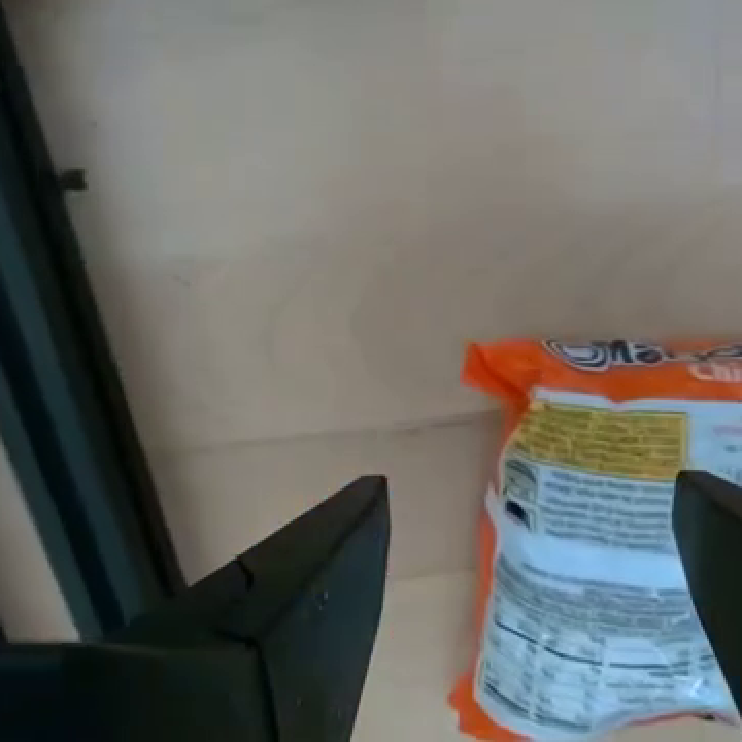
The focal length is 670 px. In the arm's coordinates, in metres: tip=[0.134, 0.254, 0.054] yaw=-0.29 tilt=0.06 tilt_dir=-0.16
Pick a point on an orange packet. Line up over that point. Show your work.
Orange packet: pixel (621, 541)
Where the gripper would land: (505, 422)
Error right in the picture ≈ 0.022 m
Error up in the picture ≈ -0.020 m
Picture right, in the arm's axes = (cos(yaw), sin(yaw)) = (cos(-0.29), sin(-0.29)) = (0.958, -0.286)
Picture up, in the arm's axes = (-sin(yaw), cos(yaw)) = (0.286, 0.958)
Move = error right · picture right + error up · picture up = 0.022 · (0.958, -0.286) + (-0.020) · (0.286, 0.958) = (0.015, -0.025) m
New position = tip + move = (0.134, 0.254) + (0.015, -0.025) = (0.149, 0.229) m
Distance to move = √(0.015² + (-0.025)²) = 0.029 m
Lined up before the move (within 0.02 m)? 0.029 ≥ 0.02, so no
